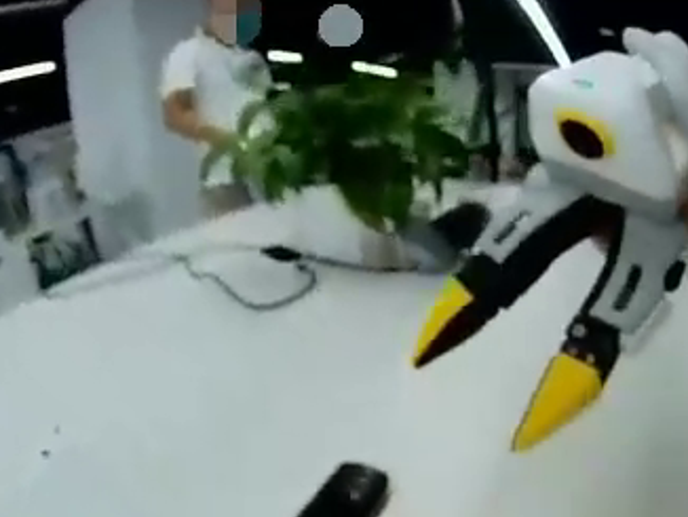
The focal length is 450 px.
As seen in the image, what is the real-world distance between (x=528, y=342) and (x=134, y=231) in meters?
2.384

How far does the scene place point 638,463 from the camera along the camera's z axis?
26.1 centimetres

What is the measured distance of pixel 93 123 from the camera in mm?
2357

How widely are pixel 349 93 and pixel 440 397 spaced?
17.05 inches

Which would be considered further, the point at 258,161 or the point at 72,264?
the point at 72,264

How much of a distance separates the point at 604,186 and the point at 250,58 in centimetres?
148.3

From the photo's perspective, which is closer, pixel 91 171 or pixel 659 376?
pixel 659 376

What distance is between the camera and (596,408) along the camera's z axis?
32.9 cm

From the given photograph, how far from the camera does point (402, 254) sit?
0.654 m

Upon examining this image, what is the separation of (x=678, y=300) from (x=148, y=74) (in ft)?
8.062

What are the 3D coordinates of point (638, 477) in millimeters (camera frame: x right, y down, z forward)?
(219, 142, 247)

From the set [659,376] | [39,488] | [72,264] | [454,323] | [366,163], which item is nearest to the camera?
[454,323]

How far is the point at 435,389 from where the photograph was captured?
1.228ft

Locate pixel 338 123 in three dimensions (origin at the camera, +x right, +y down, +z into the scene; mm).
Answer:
(-6, -186, 593)

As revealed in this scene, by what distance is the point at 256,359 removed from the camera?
0.446m

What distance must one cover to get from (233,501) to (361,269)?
0.444m

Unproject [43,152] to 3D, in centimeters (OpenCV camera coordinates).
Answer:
(-194.3, -86.3, 247.4)

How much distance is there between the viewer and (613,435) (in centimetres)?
29.3

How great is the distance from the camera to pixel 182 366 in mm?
448

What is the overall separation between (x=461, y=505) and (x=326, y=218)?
48.5cm

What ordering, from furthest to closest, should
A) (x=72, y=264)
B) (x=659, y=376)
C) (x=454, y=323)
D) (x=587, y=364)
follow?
(x=72, y=264) → (x=659, y=376) → (x=454, y=323) → (x=587, y=364)

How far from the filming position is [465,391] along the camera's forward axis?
36.8 cm
